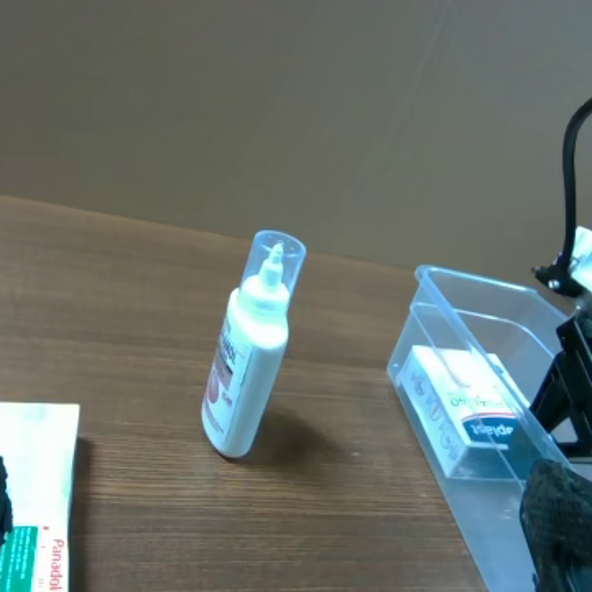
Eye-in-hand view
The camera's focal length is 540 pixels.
I'd like the distance from the camera to the small white bottle. I need it in millimeters. Answer in a sentence.

The small white bottle has a depth from the camera of 288 millimeters.

how much further forward from the fingertips to the container at pixel (x=477, y=314)
I need it in millimeters. Answer in a sentence.

In the pointing direction, the distance still to close between the jaws and the container at pixel (x=477, y=314) is 337 millimeters.

Looking at the image, is the container at pixel (x=477, y=314) situated on the gripper's left or right? Answer in a sentence.

To grasp the container at pixel (x=477, y=314), the jaws have to slide right.

